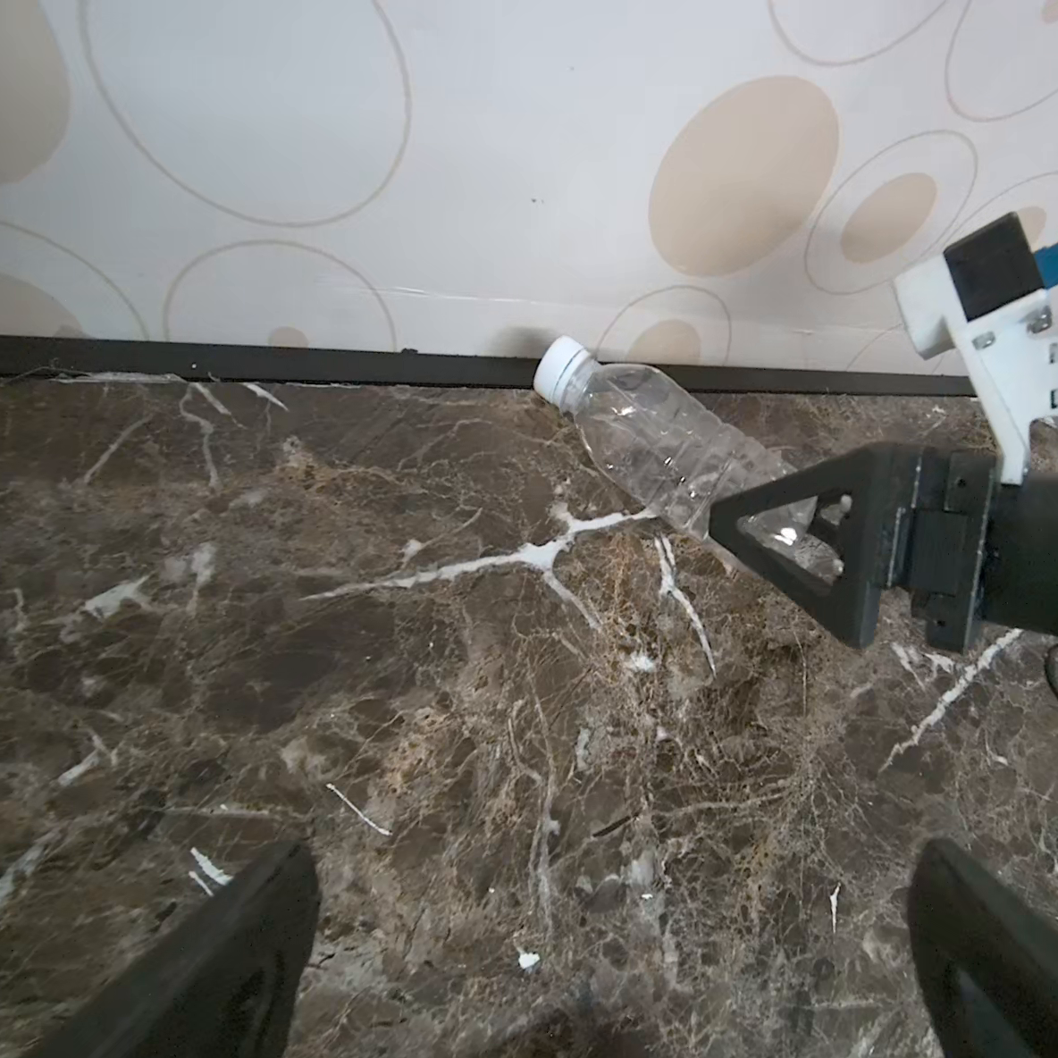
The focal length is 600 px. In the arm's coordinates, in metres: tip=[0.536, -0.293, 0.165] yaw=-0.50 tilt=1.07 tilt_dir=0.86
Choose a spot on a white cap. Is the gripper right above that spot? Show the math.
White cap: pixel (566, 359)
Going straight down, the gripper lands at: (451, 918)
Error right in the picture ≈ 0.023 m
Error up in the picture ≈ 0.237 m
Picture right, in the arm's axes = (cos(yaw), sin(yaw)) = (cos(-0.50), sin(-0.50)) = (0.878, -0.479)
Picture up, in the arm's axes = (-sin(yaw), cos(yaw)) = (0.479, 0.878)
Move = error right * picture right + error up * picture up = 0.023 * (0.878, -0.479) + 0.237 * (0.479, 0.878) = (0.134, 0.197) m
New position = tip + move = (0.536, -0.293) + (0.134, 0.197) = (0.670, -0.096) m
Length of the move = sqrt(0.134^2 + 0.197^2) = 0.238 m
Lined up (within 0.02 m)? 0.238 >= 0.02, so no
